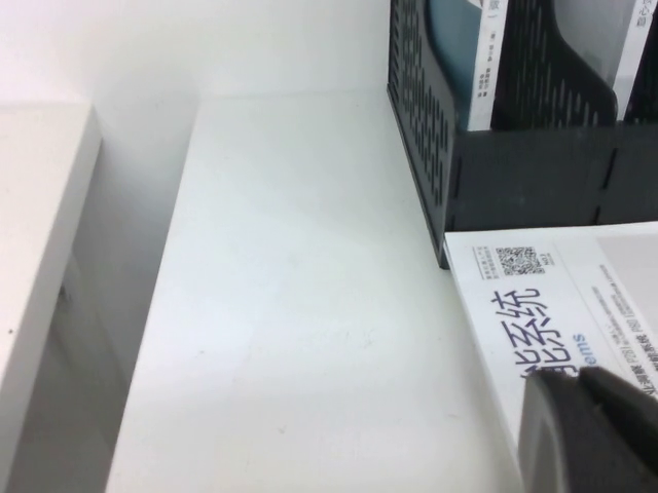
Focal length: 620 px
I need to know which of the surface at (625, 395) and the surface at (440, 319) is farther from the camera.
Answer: The surface at (440, 319) lies farther out.
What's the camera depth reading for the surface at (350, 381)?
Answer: The depth is 32.4 cm.
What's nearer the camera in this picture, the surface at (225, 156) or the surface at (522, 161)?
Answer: The surface at (522, 161) is nearer the lens.
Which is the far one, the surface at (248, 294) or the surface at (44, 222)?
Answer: The more distant is the surface at (44, 222).
